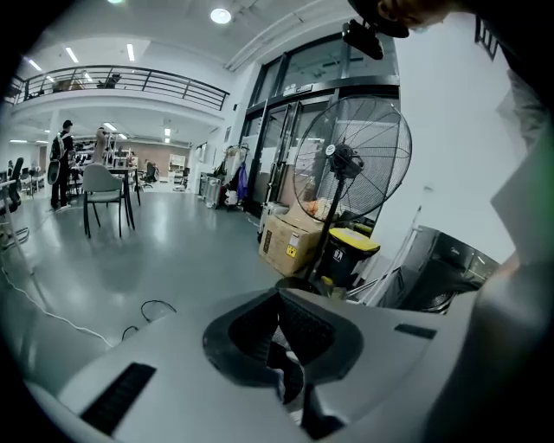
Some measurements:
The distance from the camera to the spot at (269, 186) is one hundred fifty-five centimetres.
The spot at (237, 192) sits two hundred eighty-one centimetres from the camera.
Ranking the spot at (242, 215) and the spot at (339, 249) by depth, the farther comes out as the spot at (242, 215).
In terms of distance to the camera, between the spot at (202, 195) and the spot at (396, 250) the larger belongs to the spot at (202, 195).
